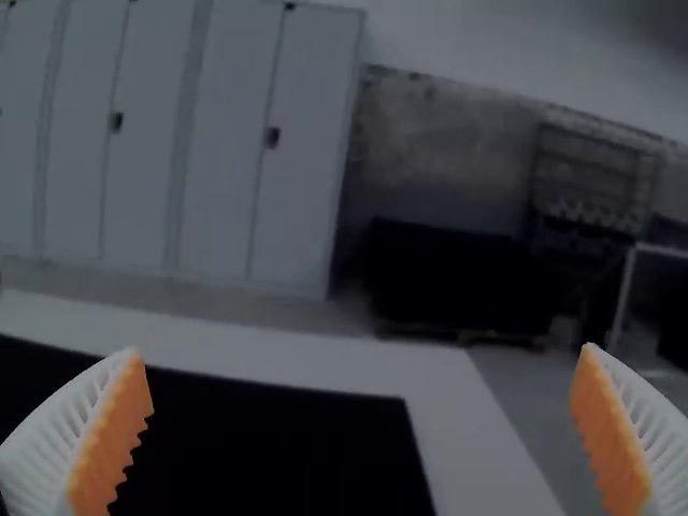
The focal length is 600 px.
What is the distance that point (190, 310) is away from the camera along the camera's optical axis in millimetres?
3131

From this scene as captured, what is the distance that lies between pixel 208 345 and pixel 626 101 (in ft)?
12.54

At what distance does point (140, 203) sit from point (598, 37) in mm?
3340

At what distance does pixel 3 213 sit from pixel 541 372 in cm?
357.4

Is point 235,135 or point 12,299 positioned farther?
point 235,135

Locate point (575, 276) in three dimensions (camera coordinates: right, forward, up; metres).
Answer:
(1.530, 3.821, -0.053)

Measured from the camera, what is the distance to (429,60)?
145.49 inches

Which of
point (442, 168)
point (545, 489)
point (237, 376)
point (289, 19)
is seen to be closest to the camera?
point (545, 489)

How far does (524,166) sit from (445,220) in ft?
2.25

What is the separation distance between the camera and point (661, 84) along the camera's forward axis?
3733mm

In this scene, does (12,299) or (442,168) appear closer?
(12,299)

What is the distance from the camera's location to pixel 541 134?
3810 mm

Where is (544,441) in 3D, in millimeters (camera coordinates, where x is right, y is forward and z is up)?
(829, 2345, -741)

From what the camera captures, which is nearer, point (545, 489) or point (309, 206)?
point (545, 489)

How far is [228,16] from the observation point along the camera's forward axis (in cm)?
314.8

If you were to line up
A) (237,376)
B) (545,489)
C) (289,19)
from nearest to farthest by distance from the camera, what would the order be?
(545,489)
(237,376)
(289,19)

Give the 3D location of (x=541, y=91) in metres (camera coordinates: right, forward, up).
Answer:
(1.311, 3.768, 1.227)

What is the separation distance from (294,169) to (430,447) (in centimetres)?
276.5

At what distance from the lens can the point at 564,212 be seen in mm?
3754

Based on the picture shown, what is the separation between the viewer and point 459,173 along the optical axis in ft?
13.01

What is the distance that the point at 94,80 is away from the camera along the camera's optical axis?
3.19 meters

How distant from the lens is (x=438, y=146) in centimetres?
390.7

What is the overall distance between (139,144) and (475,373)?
285.1 cm
